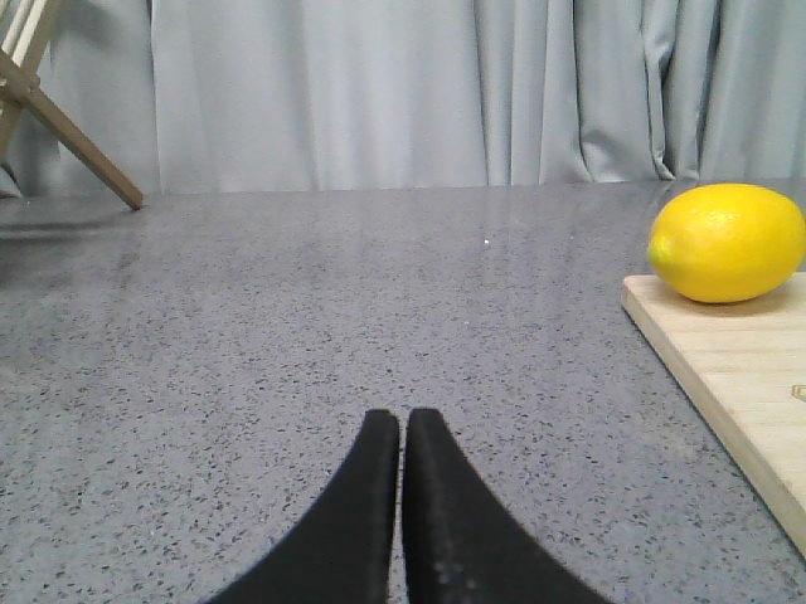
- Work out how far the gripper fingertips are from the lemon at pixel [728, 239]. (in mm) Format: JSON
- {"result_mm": 264}
